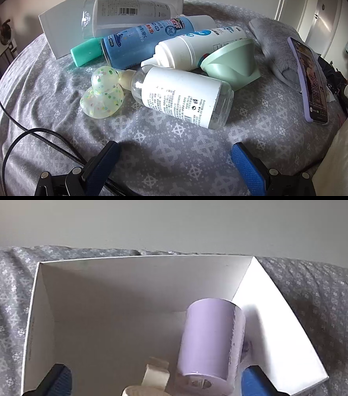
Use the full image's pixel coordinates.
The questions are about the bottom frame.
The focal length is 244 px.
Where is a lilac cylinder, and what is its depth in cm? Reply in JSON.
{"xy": [210, 342], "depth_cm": 27.1}
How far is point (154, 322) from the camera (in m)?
0.354
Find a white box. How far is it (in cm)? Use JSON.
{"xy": [276, 315], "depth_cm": 28.2}
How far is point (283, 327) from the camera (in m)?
0.268
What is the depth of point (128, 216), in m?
0.981
